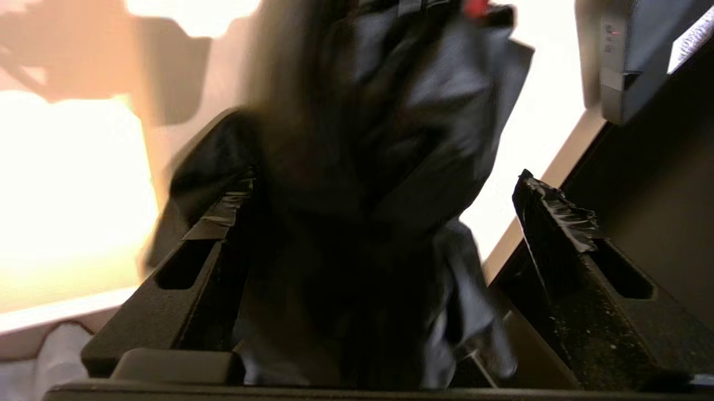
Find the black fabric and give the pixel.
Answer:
[390,138]

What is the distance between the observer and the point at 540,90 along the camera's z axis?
18.4cm
